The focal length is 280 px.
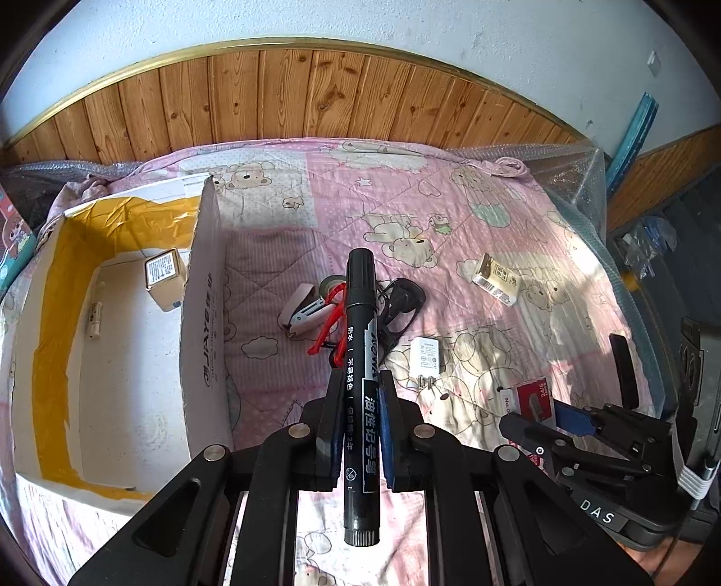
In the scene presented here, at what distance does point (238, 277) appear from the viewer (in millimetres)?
319

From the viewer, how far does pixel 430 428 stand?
0.262ft

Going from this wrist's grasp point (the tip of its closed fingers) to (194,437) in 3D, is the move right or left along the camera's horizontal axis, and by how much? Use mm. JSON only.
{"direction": "left", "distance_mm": 99}

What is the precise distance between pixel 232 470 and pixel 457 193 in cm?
57.3

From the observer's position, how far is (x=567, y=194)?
2.307 ft

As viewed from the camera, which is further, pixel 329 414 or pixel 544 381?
pixel 544 381

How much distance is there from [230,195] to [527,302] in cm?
51.5

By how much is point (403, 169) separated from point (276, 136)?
26.8 cm

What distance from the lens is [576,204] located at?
69.7cm

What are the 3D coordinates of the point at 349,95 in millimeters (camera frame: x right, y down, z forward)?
(-20, -397, 414)

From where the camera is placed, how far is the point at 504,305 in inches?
15.07

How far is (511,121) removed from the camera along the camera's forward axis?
0.50 m

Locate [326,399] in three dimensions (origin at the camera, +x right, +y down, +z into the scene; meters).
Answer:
(-0.012, 0.034, 0.096)

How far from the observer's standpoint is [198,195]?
25.0 cm

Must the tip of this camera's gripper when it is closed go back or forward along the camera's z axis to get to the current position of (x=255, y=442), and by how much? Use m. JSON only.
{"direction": "forward", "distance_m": 0.104}

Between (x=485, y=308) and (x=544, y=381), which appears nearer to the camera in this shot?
(x=544, y=381)

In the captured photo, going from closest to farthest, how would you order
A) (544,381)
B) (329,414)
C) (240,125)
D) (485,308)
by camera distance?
1. (329,414)
2. (544,381)
3. (485,308)
4. (240,125)

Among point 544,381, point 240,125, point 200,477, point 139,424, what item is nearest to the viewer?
point 200,477

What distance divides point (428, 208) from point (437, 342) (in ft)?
0.86

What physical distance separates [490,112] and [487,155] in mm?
126

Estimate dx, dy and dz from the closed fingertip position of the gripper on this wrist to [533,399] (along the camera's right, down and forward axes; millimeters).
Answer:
(119, 29, 25)

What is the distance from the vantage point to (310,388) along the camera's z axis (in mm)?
274

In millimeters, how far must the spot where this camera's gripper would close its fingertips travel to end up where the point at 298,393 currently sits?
162

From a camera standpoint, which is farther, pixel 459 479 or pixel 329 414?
pixel 329 414

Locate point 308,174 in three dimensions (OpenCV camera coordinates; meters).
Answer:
(-0.091, -0.231, 0.443)

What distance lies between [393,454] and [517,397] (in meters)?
0.13

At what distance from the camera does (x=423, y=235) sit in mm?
417
